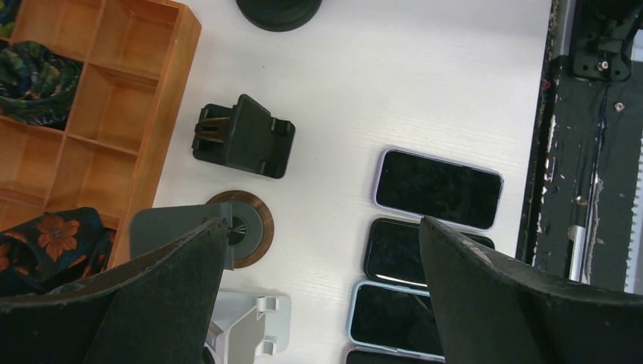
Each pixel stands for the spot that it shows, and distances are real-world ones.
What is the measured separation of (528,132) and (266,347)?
410 millimetres

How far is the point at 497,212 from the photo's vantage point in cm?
39.9

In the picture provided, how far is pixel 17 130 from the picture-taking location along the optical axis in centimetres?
38.5

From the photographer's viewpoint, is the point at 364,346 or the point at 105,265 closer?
the point at 105,265

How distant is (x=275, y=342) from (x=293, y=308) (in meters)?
0.04

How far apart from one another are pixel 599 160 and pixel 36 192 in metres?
0.69

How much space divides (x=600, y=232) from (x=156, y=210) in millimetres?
496

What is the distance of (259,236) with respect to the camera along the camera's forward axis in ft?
1.27

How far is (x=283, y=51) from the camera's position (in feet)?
1.33

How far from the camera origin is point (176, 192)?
15.64 inches

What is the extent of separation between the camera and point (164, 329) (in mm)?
90

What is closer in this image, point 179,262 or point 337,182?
point 179,262

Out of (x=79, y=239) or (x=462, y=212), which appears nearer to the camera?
(x=79, y=239)

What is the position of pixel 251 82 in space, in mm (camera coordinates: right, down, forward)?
(-93, -124, 403)

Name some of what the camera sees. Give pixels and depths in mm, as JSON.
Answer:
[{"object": "round wooden-rimmed stand", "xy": [241, 227], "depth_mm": 386}]

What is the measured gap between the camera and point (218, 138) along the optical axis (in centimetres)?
32.9

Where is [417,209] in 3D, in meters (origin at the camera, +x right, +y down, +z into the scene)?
(0.108, 0.032, 0.391)

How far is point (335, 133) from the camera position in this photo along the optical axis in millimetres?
402
